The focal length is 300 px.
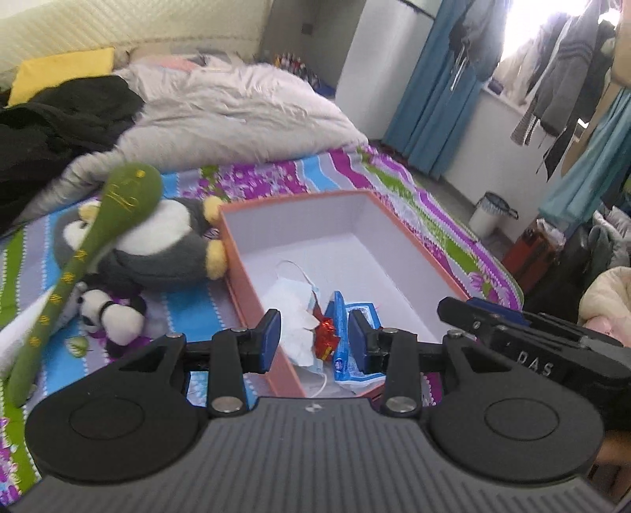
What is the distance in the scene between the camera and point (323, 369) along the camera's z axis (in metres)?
0.396

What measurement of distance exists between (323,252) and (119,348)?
1.365 ft

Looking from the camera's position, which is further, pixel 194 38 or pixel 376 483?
pixel 194 38

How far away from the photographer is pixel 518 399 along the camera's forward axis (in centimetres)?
5.2

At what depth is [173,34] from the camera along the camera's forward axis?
1256 mm

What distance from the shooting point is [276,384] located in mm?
340

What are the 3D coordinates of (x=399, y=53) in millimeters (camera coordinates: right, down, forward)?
(628, -1448, 1789)

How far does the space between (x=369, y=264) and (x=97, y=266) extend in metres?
0.502

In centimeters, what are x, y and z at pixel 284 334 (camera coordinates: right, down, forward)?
(-4.1, 11.6, 38.4)

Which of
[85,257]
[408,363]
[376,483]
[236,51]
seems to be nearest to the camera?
[376,483]

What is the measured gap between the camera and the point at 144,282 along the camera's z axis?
38.0cm

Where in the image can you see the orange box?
[252,276]

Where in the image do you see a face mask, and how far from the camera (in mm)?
(292, 311), 427 mm

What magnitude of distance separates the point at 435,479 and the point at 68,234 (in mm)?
512

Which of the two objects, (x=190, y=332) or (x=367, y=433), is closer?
(x=367, y=433)

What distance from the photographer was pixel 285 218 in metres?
0.532

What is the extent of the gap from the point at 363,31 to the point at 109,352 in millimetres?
2035

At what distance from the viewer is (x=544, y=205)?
94.3cm

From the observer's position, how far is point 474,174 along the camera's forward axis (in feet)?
6.840
